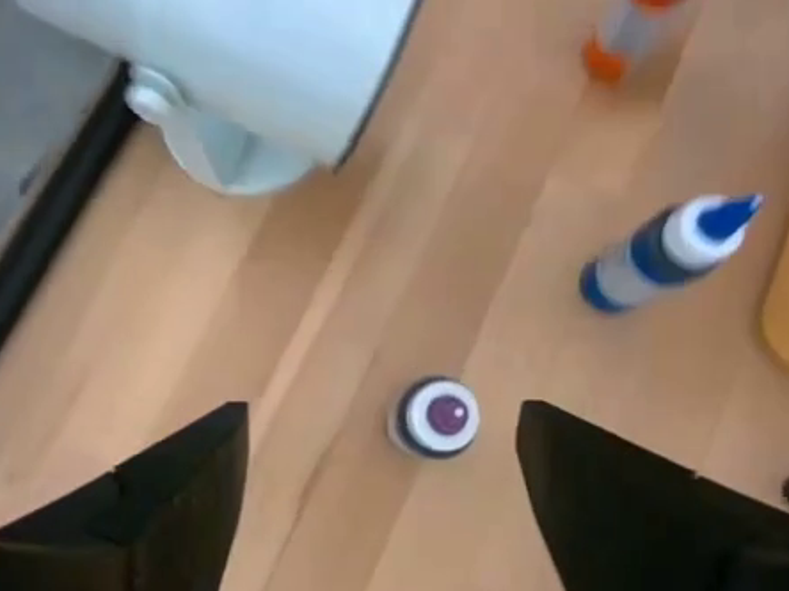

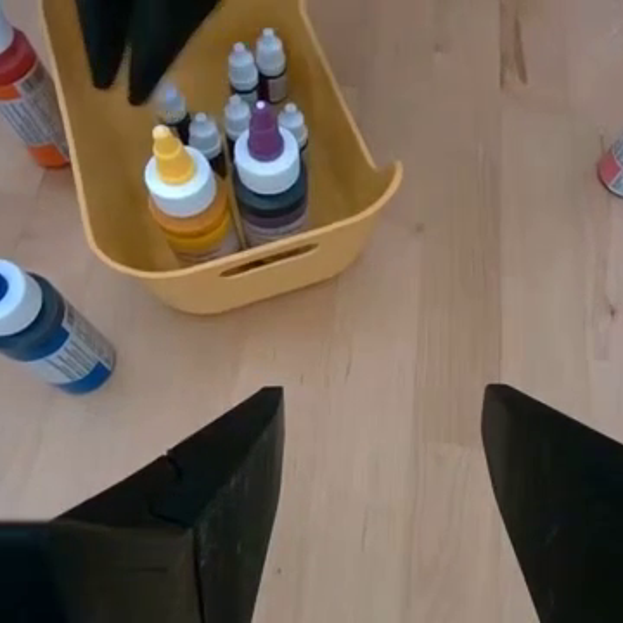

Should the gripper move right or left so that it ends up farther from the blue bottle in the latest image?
right

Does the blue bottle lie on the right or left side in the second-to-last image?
right

